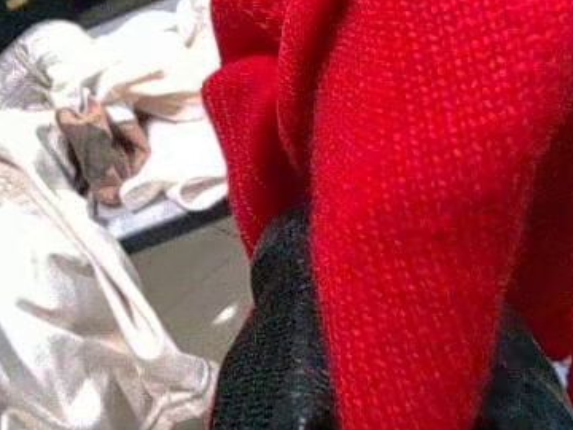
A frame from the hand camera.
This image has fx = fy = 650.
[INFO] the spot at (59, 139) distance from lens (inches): 18.4
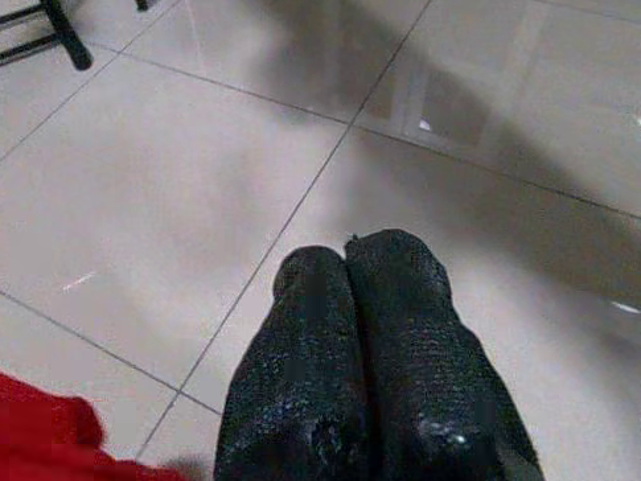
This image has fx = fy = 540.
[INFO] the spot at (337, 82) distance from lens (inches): 38.8
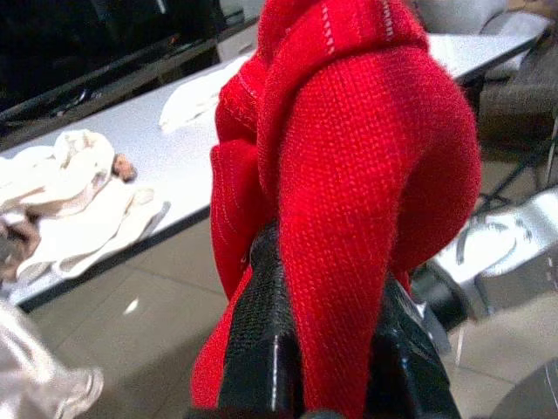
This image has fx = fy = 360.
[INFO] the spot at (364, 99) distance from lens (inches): 1.9
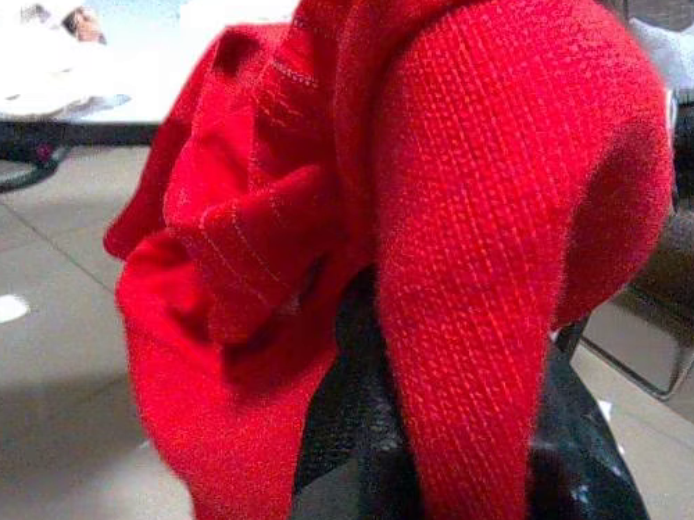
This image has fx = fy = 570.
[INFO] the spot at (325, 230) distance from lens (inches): 4.0
